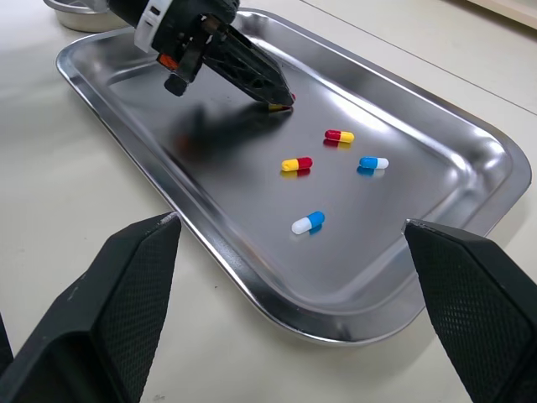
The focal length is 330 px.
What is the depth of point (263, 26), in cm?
33.6
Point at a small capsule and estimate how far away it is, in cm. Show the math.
Location: (314, 220)
Edge pixels: (292, 231), (323, 215)
Apparent size = √((323 − 292)² + (231 − 215)²) = 35 px
Actual size ≈ 2.0 cm
Distance from the camera = focal length × actual size ÷ apparent size = 330 × 2.0 ÷ 35 = 18.9 cm
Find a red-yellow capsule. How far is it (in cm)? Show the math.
Location: (332, 134)
Edge pixels: (325, 134), (353, 138)
Apparent size = √((353 − 325)² + (138 − 134)²) = 28 px
Actual size ≈ 2.0 cm
Distance from the camera = focal length × actual size ÷ apparent size = 330 × 2.0 ÷ 28 = 23.6 cm
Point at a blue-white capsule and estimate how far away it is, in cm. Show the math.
Location: (373, 163)
Edge pixels: (360, 161), (388, 164)
Apparent size = √((388 − 360)² + (164 − 161)²) = 28 px
Actual size ≈ 1.9 cm
Distance from the camera = focal length × actual size ÷ apparent size = 330 × 1.9 ÷ 28 = 22.4 cm
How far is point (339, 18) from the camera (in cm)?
41.7
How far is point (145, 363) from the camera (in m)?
0.072
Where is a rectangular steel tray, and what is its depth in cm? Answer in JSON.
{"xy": [340, 285], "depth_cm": 16.1}
